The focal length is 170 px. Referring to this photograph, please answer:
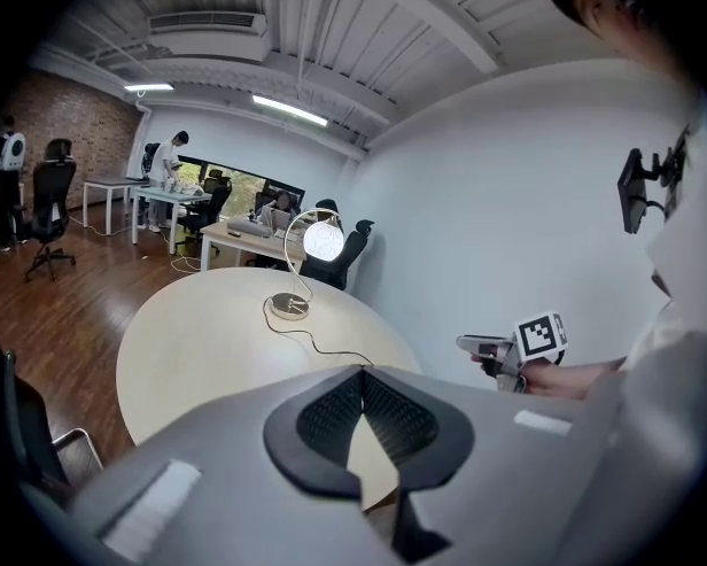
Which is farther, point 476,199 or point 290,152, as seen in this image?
point 290,152

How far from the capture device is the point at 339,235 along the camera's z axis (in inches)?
21.35

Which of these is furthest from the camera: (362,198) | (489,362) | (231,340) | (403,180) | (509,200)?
(362,198)

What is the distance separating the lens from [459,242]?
94.3 centimetres

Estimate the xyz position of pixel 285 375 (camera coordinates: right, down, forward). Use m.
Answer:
(-0.172, 0.235, 0.391)

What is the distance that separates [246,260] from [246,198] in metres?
2.14

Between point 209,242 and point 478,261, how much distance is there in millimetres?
1708

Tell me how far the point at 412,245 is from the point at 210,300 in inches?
51.69

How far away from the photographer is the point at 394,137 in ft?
6.61

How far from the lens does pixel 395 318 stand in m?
1.31

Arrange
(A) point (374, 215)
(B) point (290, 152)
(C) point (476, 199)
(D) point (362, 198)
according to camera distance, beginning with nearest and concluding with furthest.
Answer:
(C) point (476, 199) → (A) point (374, 215) → (D) point (362, 198) → (B) point (290, 152)

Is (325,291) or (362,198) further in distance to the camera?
(362,198)

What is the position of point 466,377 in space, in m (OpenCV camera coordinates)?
(0.567, 0.475, 0.718)

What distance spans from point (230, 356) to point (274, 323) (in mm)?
195

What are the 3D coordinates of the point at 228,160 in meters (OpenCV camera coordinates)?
(-2.649, -2.610, 2.754)

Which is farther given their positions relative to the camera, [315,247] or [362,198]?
[362,198]

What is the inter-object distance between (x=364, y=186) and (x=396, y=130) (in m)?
0.95

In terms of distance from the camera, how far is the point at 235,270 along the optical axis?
28.38 inches

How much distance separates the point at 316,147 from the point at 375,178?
2018 mm

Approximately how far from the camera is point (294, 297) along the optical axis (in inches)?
26.98

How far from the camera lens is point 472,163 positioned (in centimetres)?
90.2

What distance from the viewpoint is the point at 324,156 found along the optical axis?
324.7cm

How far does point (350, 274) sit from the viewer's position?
222.2cm
